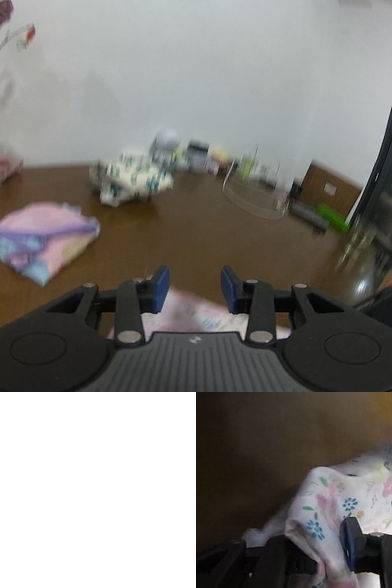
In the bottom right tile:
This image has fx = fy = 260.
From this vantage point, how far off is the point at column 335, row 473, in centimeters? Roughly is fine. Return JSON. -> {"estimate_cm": 15}
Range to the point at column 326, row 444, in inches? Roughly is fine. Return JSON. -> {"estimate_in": 10}
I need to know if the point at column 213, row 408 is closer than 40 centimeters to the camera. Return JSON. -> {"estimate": true}
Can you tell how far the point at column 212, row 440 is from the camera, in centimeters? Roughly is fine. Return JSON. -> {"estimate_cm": 17}
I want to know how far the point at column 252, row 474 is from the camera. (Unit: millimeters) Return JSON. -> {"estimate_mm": 191}
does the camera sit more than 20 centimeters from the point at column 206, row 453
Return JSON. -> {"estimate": false}
